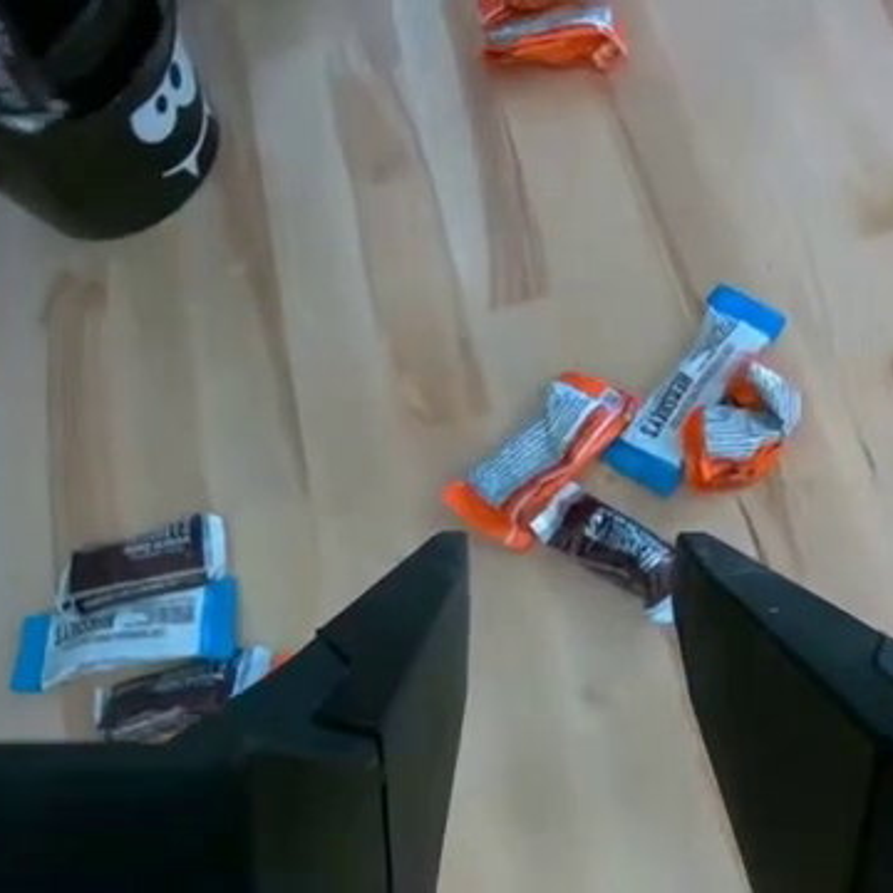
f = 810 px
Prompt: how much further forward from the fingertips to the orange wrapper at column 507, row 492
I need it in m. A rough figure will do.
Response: roughly 0.20 m

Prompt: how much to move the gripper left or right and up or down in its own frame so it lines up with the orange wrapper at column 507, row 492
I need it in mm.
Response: left by 14 mm / down by 78 mm

